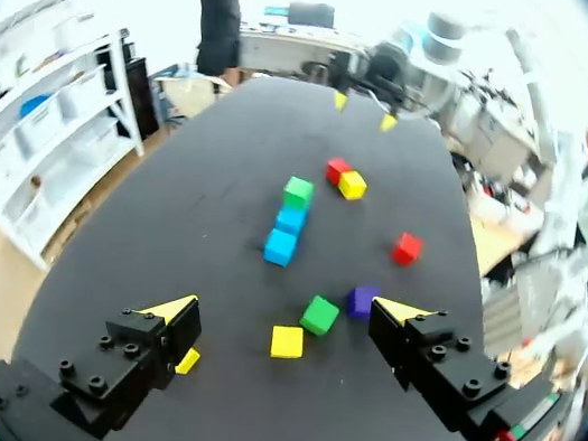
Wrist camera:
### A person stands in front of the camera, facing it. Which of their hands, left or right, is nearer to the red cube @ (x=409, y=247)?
left

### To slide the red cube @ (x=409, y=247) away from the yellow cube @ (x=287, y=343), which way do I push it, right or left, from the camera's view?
right

